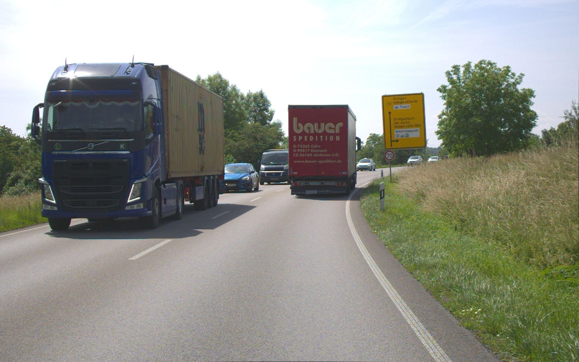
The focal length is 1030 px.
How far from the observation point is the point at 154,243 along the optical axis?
19.3 meters

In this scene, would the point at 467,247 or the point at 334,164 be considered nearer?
the point at 467,247

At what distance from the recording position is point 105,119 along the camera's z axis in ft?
83.2

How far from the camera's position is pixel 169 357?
8123 millimetres

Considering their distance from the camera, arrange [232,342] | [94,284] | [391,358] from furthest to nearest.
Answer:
[94,284] → [232,342] → [391,358]

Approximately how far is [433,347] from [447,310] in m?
2.27

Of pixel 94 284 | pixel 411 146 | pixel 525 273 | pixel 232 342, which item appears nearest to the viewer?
pixel 232 342

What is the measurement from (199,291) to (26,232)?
12.0 meters

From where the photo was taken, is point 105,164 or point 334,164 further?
point 334,164

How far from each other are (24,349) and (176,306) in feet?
8.99

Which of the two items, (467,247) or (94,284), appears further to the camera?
(467,247)

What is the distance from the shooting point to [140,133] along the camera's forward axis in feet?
78.4

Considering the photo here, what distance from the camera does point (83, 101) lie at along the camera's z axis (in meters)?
24.1

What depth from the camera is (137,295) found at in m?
12.0

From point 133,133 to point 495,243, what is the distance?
32.4ft

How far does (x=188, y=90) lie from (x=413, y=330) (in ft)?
65.2

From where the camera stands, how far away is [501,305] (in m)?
10.4

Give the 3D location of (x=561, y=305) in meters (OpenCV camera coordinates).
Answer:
(2.55, 1.18, 9.62)

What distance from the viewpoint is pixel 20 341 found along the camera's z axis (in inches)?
348

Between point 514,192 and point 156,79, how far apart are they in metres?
8.79

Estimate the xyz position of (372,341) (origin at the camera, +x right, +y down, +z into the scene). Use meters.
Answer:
(0.72, 1.40, 8.85)

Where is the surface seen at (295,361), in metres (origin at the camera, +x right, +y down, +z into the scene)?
(0.06, 1.41, 7.95)

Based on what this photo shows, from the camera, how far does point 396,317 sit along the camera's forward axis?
10.3 meters
